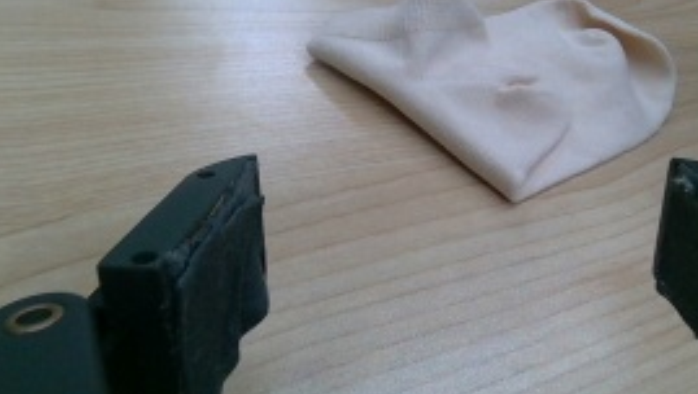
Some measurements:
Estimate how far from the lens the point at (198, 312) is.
About 73 millimetres.
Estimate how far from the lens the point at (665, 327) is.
About 143 millimetres.
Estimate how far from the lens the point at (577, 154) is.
About 182 millimetres.
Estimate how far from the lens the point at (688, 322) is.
About 85 millimetres.
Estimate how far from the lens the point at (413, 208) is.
About 158 millimetres.
